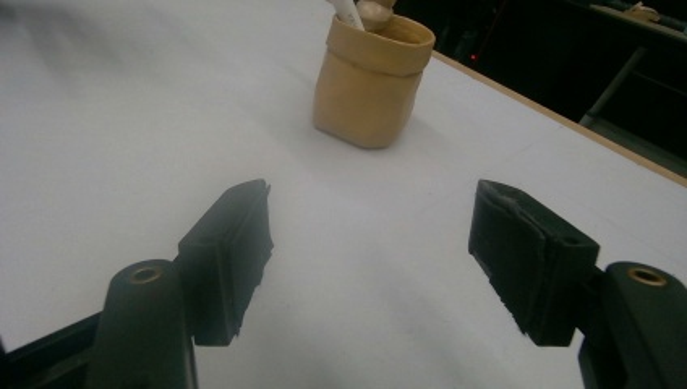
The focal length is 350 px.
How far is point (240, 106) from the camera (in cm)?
26.3
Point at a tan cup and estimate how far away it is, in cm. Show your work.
Position in the image: (375, 62)
Endpoints: (323, 67), (414, 90)
Size in pixels = √((414 - 323)² + (90 - 67)²) = 94 px
Physical size ≈ 6.2 cm
Depth = focal length · physical size / size in pixels = 350 · 6.2 / 94 = 23.1 cm
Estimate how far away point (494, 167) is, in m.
0.28
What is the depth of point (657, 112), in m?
1.27
